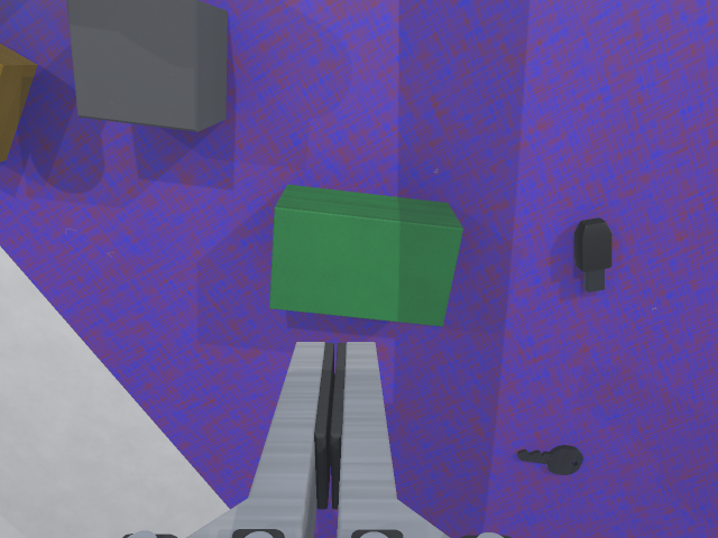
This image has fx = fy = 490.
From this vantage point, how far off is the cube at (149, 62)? 169 millimetres
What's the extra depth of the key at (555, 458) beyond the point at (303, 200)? 82 millimetres
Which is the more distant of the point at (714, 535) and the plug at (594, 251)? the point at (714, 535)
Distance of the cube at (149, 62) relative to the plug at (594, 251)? 200 millimetres
